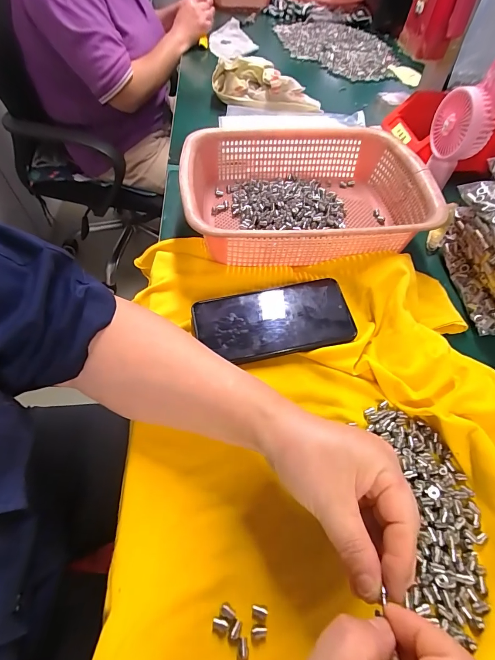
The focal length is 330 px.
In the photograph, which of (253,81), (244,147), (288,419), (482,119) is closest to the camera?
(288,419)

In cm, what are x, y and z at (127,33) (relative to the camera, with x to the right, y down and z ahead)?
(-27.8, -68.4, 75.7)

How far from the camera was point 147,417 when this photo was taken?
26.9 centimetres

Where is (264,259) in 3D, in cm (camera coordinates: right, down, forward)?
(2.0, -8.1, 37.7)

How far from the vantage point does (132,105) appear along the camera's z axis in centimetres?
81.8

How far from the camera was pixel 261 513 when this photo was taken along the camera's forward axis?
256 millimetres

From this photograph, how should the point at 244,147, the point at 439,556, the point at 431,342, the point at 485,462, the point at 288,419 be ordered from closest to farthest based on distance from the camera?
the point at 288,419 → the point at 439,556 → the point at 485,462 → the point at 431,342 → the point at 244,147

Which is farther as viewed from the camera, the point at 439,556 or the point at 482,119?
the point at 482,119

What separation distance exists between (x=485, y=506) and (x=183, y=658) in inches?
9.75

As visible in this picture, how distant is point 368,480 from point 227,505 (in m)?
0.120

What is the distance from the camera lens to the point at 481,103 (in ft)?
1.198

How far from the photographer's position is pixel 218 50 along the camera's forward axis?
90.8 centimetres

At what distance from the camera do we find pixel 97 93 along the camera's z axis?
777 mm

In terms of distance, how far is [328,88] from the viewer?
2.552 ft

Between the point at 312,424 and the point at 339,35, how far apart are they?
3.813 feet

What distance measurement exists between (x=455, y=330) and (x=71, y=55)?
93.4cm

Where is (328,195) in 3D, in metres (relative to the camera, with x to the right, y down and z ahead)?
(0.113, -0.188, 0.458)

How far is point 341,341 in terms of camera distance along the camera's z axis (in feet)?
1.083

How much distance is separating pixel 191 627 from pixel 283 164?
0.525 m

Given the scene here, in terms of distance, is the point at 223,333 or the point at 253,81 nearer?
the point at 223,333

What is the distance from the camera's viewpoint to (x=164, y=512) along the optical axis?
25.7cm

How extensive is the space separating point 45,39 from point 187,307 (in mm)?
789

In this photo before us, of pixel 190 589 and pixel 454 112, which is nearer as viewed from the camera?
pixel 190 589
